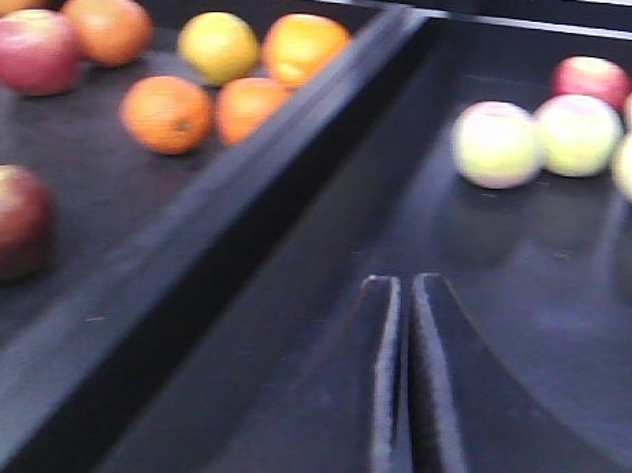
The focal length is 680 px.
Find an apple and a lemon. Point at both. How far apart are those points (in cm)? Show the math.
Apple: at (29, 48), depth: about 72.3 cm
Lemon: at (218, 43), depth: about 75.4 cm
Difference across the image: about 19.0 cm
Depth difference = 75.4 - 72.3 = 3.1 cm
Distance = sqrt(difference across the image^2 + depth difference^2) = sqrt(19.0^2 + 3.1^2) = 19.3 cm
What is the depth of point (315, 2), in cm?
87.4
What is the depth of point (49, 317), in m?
0.372
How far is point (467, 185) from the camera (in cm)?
62.4
